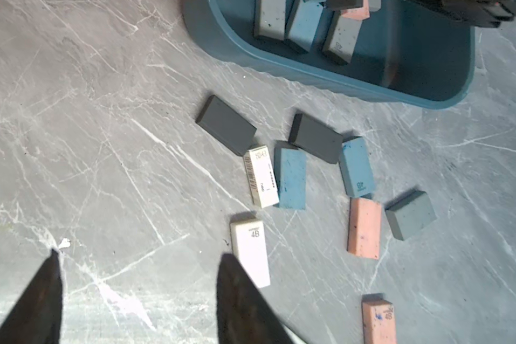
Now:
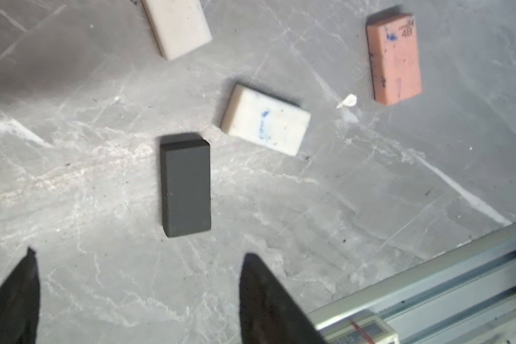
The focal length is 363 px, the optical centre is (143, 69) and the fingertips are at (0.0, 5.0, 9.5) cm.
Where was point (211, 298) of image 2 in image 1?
out of view
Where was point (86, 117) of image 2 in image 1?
[181, 315]
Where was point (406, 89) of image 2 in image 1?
out of view
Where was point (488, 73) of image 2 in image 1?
out of view
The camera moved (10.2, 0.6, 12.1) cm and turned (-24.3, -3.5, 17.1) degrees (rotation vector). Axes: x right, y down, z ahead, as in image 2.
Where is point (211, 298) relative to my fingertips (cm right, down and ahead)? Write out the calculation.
Same point in image 1: out of view, so can't triangulate
Depth: about 21.1 cm
Right of the camera: about 4.0 cm
Down from the camera: about 12.5 cm
From the fingertips = (right, down, depth) - fingertips = (4.0, 12.5, 21.1) - (0.0, 5.0, 9.5) = (4.0, 7.5, 11.6) cm
Would closing now pinch that exact spot? no
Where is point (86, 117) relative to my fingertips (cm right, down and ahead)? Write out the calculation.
Same point in image 1: (181, 315)
Lens distortion: small
Without the rotation = (181, 315) rotated by (24.3, 3.5, -17.1) degrees = (236, 114)
Disparity in x = 236 - 86 = 150 px
Pixels from centre = 236 - 143 = 93 px
Depth = (focal length * move right - pixels from centre * move ahead) / disparity = (363 * 10.2 - 93 * 12.1) / 150 = (3702.6 - 1125.3) / 150 = 2577.3 / 150 = 17.2 cm
Right of the camera: about -2.7 cm
Down from the camera: about 2.1 cm
From the fingertips = (right, down, depth) - fingertips = (-2.7, 2.1, 17.2) - (0.0, 5.0, 9.5) = (-2.7, -2.9, 7.7) cm
Would closing now pinch that exact spot? no
